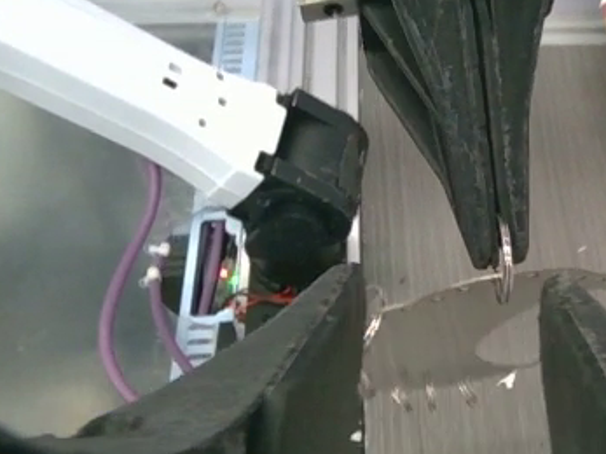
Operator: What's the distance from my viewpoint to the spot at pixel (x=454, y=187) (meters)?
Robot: 0.190m
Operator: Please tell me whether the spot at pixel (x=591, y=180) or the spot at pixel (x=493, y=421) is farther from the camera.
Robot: the spot at pixel (x=591, y=180)
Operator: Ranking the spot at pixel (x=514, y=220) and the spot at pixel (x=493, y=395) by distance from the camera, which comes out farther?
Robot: the spot at pixel (x=493, y=395)
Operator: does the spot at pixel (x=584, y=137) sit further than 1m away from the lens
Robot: no
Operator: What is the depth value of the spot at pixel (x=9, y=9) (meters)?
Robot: 0.390m
